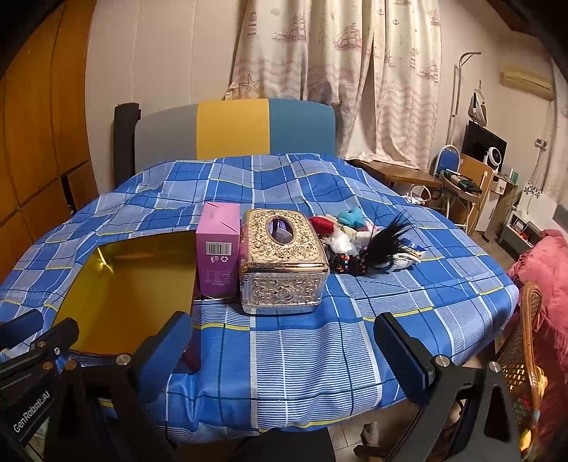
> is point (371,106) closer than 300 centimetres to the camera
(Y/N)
Y
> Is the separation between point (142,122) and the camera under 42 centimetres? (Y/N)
N
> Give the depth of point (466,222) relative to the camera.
156.3 centimetres
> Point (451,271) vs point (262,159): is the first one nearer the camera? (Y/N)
Y
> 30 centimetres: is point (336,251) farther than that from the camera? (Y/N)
Y
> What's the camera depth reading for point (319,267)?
28.8 centimetres
